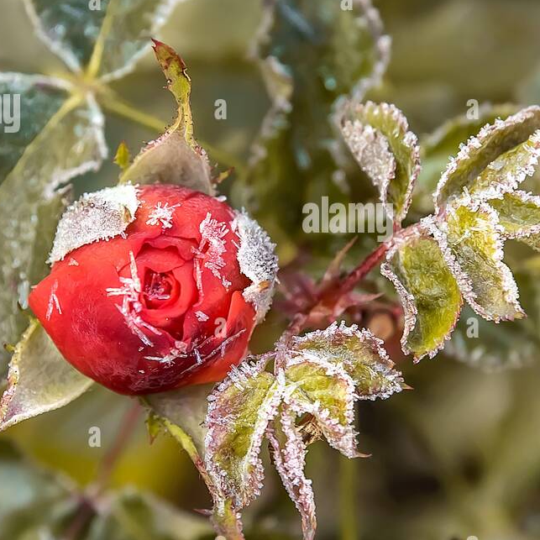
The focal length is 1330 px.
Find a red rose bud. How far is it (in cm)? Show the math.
Location: (154, 286)
Edges: (31, 306), (275, 267)
Span in pixels = √((275 − 31)² + (306 − 267)²) = 247 px
Actual span ≈ 3.1 cm
Distance = focal length × actual span / span in pixels = 1330 × 3.1 / 247 = 16.7 cm
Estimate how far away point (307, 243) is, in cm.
21.9
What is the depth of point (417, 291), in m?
0.181
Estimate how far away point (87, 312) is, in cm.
16.4
